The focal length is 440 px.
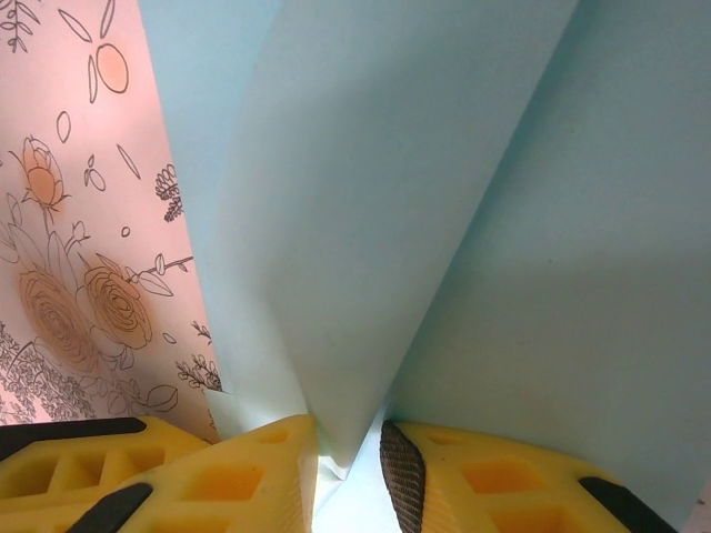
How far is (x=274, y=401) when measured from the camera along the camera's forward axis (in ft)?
0.336

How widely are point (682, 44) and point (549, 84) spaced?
13 millimetres

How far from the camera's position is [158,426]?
0.119 m

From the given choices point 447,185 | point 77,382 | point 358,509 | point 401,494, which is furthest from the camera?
point 77,382

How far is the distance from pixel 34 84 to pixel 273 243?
0.072 metres

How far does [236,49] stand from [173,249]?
0.158 feet

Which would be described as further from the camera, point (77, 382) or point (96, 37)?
point (77, 382)

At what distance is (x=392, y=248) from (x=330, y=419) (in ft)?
0.149

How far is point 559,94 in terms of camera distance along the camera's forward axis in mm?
52

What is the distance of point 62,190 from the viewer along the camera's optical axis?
0.111 meters

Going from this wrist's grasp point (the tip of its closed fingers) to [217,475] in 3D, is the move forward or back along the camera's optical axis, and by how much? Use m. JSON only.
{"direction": "back", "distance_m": 0.024}

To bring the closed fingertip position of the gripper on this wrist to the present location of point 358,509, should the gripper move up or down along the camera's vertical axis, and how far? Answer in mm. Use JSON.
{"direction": "down", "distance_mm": 24}

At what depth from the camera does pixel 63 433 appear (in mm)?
113

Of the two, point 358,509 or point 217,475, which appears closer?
point 217,475

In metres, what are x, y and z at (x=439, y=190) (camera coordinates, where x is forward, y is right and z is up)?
(0.063, 0.012, 0.011)

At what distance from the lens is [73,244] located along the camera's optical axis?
0.392 feet

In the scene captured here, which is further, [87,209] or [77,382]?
[77,382]

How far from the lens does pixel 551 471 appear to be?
64 mm

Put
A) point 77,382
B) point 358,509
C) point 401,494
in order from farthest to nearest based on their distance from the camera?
point 77,382, point 358,509, point 401,494

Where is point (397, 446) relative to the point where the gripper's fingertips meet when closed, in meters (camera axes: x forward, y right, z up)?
(-0.011, 0.006, 0.001)

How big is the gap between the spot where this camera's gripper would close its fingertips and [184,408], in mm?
62

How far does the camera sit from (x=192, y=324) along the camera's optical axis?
4.24 inches

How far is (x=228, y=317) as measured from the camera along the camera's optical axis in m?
0.099

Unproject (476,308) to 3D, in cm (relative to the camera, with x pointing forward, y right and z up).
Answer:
(6.9, 1.9, -0.7)

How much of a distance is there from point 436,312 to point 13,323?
17.1 centimetres

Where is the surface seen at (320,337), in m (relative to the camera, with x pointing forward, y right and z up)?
(0.086, -0.008, -0.014)
